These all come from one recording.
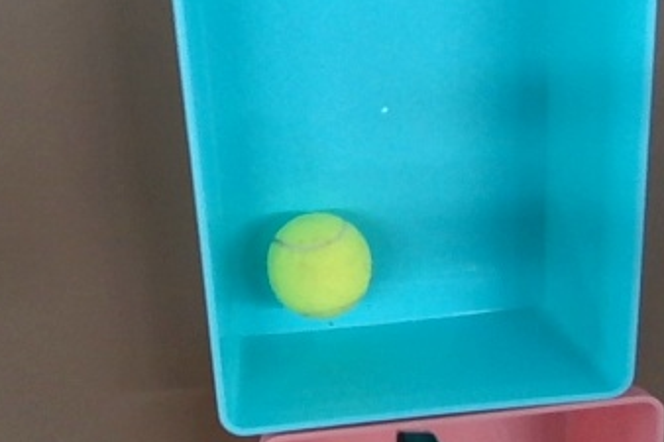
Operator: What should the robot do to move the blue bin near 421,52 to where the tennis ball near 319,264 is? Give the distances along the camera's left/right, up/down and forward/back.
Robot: 6.8 centimetres left, 13.3 centimetres down, 2.5 centimetres back
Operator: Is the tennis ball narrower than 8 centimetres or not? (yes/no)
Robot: Yes
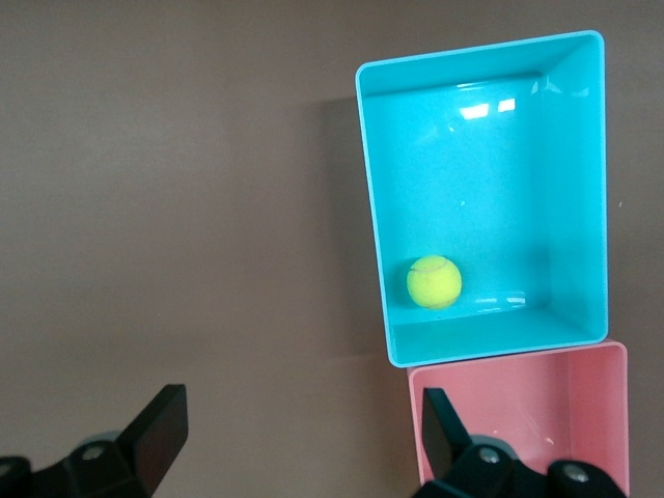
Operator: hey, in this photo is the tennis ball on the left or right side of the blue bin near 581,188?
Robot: Left
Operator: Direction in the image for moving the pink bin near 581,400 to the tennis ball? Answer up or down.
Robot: Up
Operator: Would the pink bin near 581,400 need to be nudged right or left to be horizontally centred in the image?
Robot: Left
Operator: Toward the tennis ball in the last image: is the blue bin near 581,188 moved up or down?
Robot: Down
